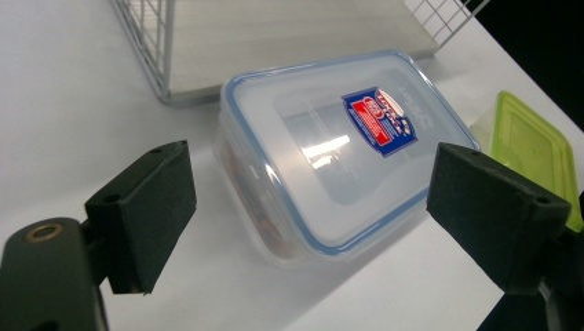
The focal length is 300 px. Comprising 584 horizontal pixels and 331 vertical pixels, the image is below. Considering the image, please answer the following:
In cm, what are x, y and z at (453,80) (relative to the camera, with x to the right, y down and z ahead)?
(23.6, -12.4, 43.4)

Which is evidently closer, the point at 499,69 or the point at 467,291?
the point at 467,291

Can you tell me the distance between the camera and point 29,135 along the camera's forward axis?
182 millimetres

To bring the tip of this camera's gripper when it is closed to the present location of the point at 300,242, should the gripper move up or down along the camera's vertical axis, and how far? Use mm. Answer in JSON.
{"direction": "down", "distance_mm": 37}

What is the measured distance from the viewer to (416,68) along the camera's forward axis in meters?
0.262

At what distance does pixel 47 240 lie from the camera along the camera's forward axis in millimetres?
61

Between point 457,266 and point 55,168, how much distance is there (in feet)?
1.047

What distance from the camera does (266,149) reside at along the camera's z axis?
16.5 centimetres

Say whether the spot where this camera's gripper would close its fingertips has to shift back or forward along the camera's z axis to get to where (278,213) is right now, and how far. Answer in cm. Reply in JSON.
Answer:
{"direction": "forward", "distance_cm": 4.8}

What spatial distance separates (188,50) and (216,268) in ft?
0.573

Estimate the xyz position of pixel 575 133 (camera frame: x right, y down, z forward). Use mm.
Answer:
(487, -56, 511)

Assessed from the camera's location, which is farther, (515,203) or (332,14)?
(332,14)

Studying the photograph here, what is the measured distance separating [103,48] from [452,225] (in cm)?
26.4

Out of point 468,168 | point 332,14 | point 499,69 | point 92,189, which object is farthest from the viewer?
point 499,69

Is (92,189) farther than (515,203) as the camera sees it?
Yes

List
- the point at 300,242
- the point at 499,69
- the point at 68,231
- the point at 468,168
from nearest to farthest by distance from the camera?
the point at 68,231, the point at 468,168, the point at 300,242, the point at 499,69

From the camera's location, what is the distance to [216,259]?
192 mm

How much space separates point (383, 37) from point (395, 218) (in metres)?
0.286

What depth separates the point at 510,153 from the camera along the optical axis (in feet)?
0.997

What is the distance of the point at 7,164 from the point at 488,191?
0.769 ft

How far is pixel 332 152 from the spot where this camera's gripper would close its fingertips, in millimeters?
71

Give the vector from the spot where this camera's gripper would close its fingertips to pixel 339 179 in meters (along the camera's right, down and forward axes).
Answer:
(0.017, 0.006, 0.061)

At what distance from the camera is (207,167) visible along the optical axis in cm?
22.0

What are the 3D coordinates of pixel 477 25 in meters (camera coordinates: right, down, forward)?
(0.362, -0.275, 0.581)

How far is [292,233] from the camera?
0.511ft

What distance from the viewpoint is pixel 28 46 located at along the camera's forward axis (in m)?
0.207

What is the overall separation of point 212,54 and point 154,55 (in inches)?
1.83
